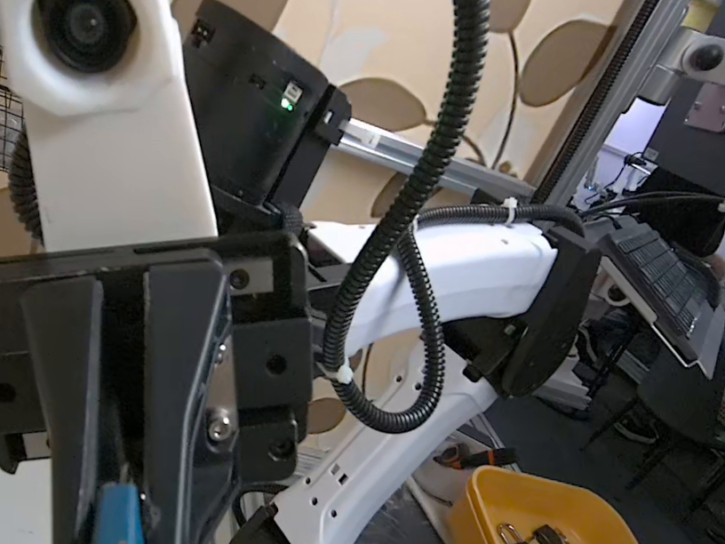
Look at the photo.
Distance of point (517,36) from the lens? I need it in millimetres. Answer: It's 712 mm away.
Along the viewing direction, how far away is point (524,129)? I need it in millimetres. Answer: Close to 758 mm.
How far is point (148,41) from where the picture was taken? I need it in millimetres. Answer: I'd estimate 122 mm.
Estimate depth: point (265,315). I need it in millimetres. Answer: Estimated at 175 mm.
